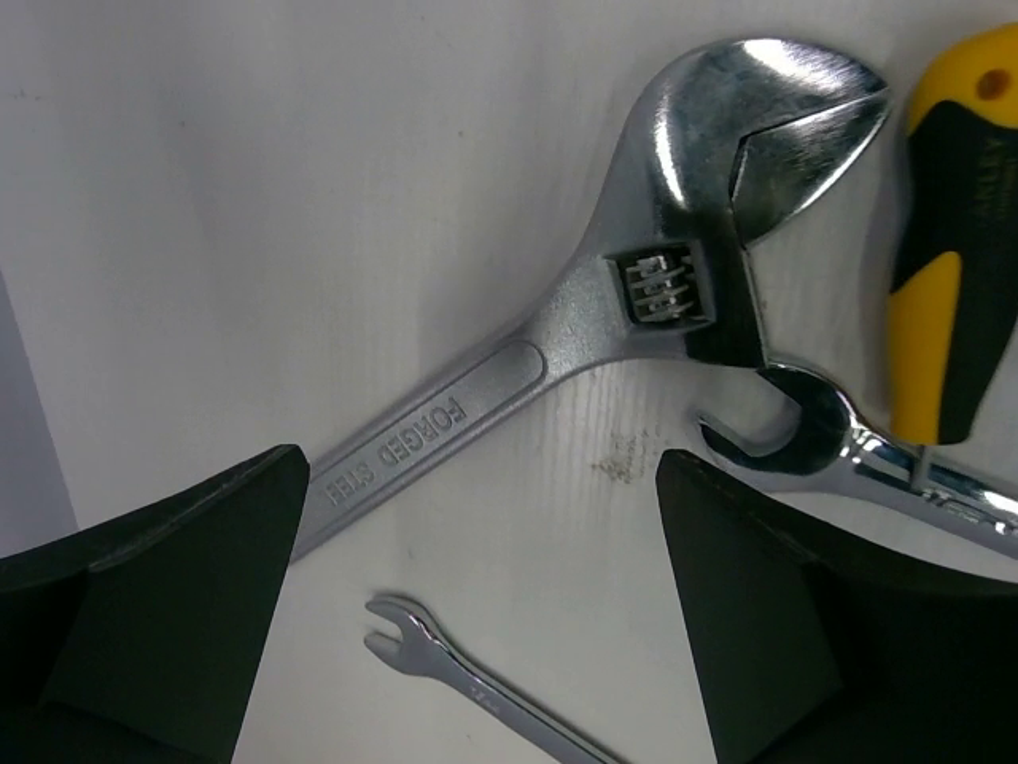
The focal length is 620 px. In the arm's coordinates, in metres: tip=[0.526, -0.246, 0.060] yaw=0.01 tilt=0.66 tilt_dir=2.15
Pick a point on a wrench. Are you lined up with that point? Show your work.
Wrench: at (425, 653)
Spot straight below the gripper: (524, 418)
Gap right in the picture: about -0.040 m
Gap up in the picture: about -0.103 m
Picture right, in the arm's axes = (cos(yaw), sin(yaw)) = (cos(0.01), sin(0.01)) = (1.000, 0.010)
Picture up, in the arm's axes = (-sin(yaw), cos(yaw)) = (-0.010, 1.000)
Move = gap right * picture right + gap up * picture up = -0.040 * (1.000, 0.010) + (-0.103) * (-0.010, 1.000) = (-0.039, -0.103) m
Goal = tip + move = (0.526, -0.246) + (-0.039, -0.103) = (0.487, -0.349) m
Distance to move = sqrt((-0.039)^2 + (-0.103)^2) = 0.110 m
Lined up (within 0.02 m)? 0.110 >= 0.02, so no
